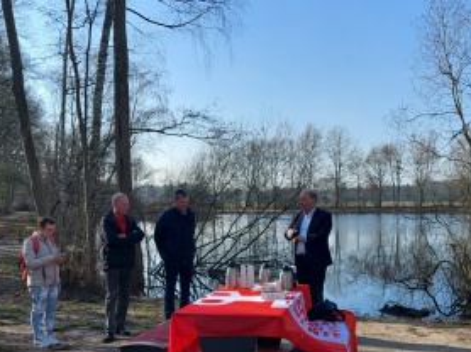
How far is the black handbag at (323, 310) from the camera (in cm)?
534.4
